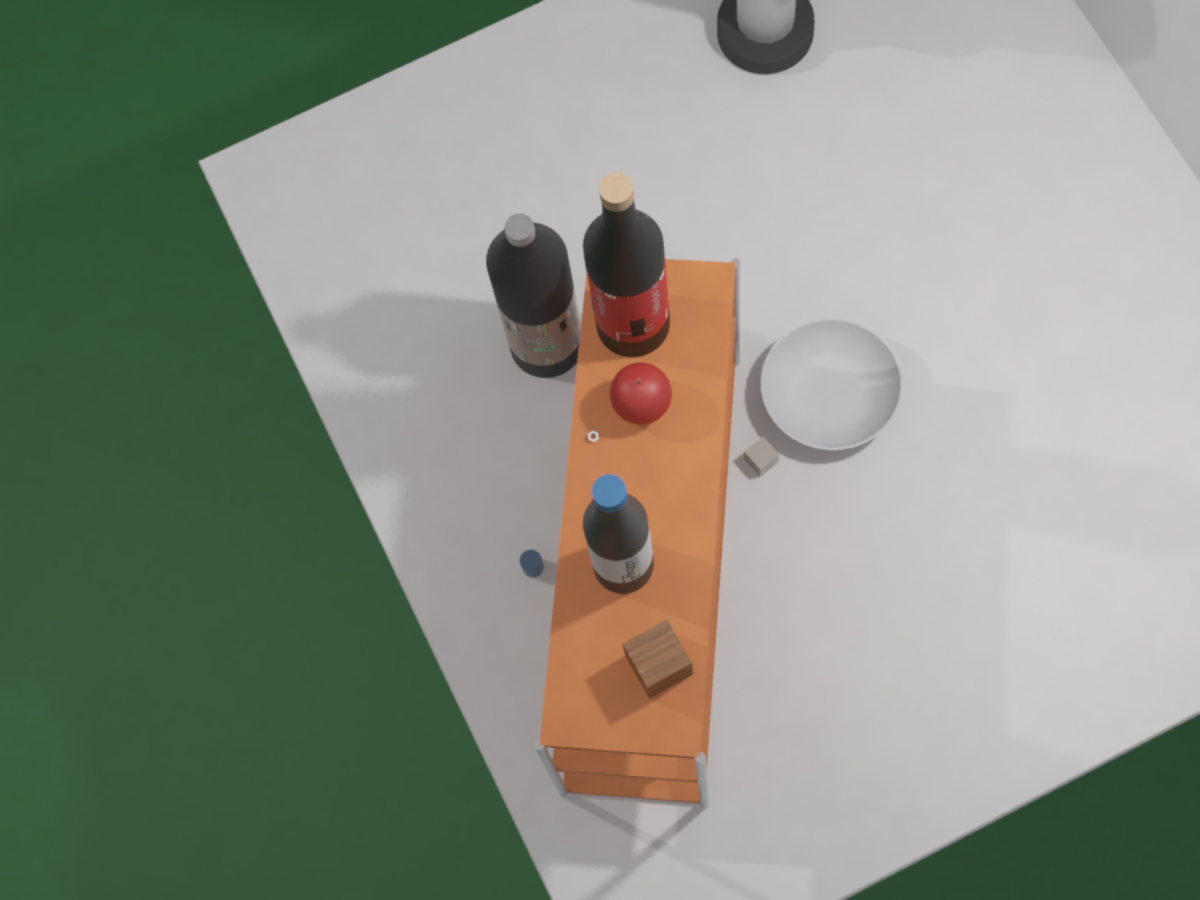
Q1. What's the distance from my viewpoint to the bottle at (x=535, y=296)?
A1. 2.04 m

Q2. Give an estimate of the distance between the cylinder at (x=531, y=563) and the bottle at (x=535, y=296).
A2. 0.31 m

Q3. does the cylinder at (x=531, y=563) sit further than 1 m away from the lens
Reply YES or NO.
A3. YES

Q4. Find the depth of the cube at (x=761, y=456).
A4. 2.17 m

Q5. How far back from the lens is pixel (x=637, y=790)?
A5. 2.08 m

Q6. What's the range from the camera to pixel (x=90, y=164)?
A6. 3.17 m

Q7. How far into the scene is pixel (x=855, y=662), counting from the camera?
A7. 2.12 m

